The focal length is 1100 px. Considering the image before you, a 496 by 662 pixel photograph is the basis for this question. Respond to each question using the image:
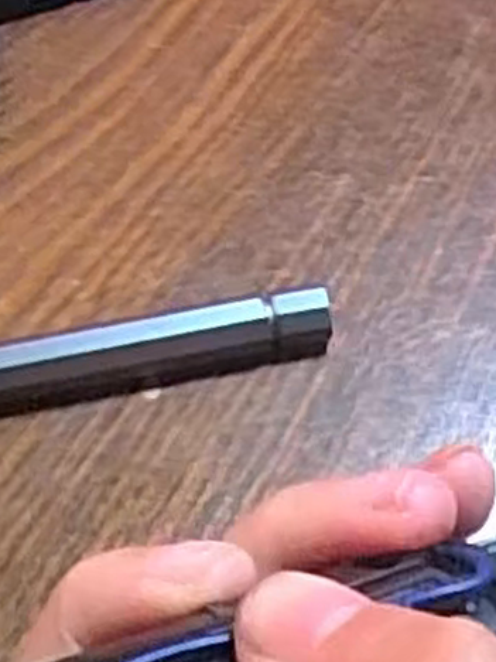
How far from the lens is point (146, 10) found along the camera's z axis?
254 mm

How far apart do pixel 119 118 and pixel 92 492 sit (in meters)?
0.087

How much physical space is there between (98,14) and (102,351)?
100 millimetres

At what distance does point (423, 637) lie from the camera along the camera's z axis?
96 mm

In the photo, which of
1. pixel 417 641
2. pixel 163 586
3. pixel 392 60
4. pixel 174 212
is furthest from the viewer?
pixel 392 60

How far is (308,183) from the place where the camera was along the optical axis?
0.224m

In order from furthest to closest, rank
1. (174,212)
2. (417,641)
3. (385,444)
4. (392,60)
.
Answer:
(392,60) → (174,212) → (385,444) → (417,641)

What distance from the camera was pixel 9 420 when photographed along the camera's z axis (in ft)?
0.640

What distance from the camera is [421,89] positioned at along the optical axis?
0.237 m

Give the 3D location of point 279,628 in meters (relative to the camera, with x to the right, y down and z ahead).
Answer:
(0.003, 0.027, 0.106)

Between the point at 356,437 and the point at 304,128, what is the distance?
0.239 feet

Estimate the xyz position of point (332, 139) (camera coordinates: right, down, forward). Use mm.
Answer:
(18, -40, 230)

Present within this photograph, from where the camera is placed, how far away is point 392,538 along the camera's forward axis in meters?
0.122

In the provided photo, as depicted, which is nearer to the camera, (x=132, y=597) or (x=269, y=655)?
(x=269, y=655)

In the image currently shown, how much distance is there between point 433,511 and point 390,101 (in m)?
0.132

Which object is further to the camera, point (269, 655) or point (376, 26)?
point (376, 26)

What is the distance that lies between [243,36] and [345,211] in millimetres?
56

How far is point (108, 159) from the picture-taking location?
0.229m

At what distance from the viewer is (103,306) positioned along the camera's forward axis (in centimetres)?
20.8

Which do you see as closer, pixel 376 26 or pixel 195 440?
pixel 195 440

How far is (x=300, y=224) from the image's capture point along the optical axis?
21.8 centimetres

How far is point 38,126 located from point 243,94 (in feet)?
0.149

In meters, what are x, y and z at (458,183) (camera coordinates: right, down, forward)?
(0.043, -0.030, 0.223)
